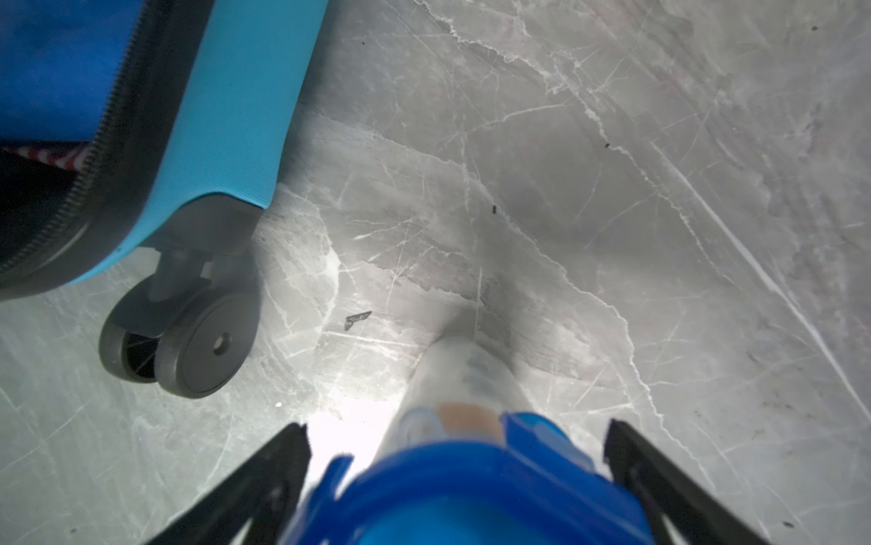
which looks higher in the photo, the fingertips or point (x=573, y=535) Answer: The fingertips.
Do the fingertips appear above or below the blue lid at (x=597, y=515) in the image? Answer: Above.
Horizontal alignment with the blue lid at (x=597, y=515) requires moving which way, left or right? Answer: Right.
